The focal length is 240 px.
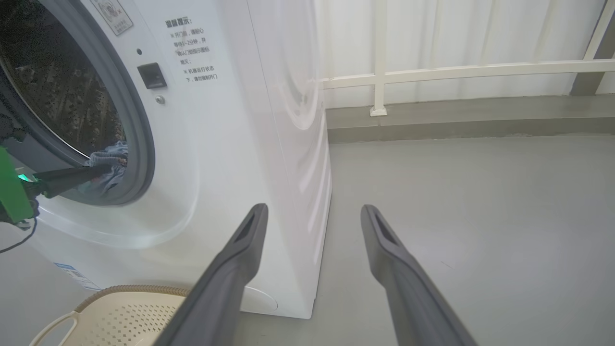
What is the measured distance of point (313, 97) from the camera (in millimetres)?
485

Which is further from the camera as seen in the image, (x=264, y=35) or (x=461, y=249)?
(x=461, y=249)

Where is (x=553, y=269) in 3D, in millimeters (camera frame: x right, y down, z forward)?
(521, 169, 475)

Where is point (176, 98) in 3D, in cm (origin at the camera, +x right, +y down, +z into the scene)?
(-13.1, -9.2, 23.5)

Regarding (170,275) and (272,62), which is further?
(170,275)

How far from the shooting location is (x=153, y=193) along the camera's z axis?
1.099 ft

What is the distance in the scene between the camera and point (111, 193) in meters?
0.34

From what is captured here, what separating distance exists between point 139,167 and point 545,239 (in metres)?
0.83

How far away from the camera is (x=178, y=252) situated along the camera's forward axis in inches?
14.84

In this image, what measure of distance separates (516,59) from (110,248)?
145.3 cm

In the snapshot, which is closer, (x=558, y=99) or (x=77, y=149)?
(x=77, y=149)

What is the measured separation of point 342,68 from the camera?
1.06 meters

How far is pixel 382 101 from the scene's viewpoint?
107.5 centimetres

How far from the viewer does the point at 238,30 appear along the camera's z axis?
19.2 cm

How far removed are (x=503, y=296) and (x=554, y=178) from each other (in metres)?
0.51

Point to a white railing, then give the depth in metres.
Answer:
(432, 72), 0.980 metres

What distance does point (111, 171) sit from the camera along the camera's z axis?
0.37 metres

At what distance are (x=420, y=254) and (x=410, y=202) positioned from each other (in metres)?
0.20
